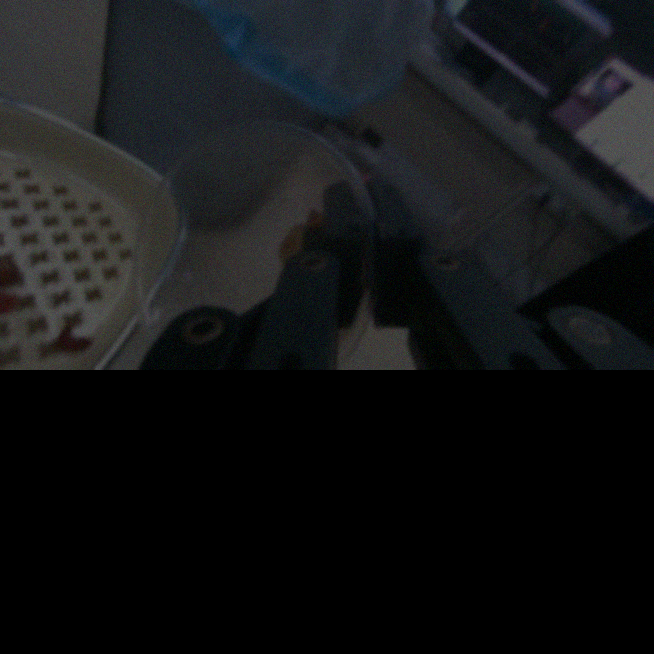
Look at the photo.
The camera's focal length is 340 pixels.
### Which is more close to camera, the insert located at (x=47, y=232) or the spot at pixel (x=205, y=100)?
The insert located at (x=47, y=232)

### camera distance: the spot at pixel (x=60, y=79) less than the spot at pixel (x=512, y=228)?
Yes

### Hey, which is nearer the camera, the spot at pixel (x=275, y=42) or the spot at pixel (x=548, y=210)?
The spot at pixel (x=275, y=42)

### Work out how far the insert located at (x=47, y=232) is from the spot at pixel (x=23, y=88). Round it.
Around 27 cm

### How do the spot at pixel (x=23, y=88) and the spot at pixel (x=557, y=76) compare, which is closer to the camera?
The spot at pixel (x=23, y=88)

